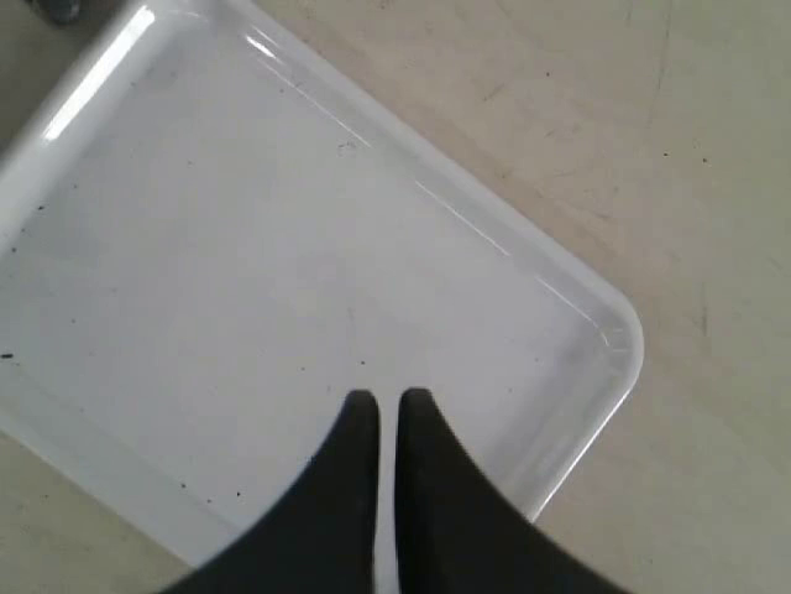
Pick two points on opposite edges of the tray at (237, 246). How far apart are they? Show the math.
Actual size ≈ 20.0 cm
Edges: (128, 517), (423, 139)
Apparent size = √((423 − 128)² + (517 − 139)²) = 479 px
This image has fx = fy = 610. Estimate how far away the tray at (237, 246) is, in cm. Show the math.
Depth = focal length × actual size ÷ apparent size = 610 × 20.0 ÷ 479 = 25.5 cm
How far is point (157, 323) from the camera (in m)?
0.255
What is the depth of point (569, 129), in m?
0.261
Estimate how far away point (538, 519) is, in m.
0.264
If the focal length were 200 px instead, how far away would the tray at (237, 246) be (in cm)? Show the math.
Depth = focal length × actual size ÷ apparent size = 200 × 20.0 ÷ 479 = 8.4 cm
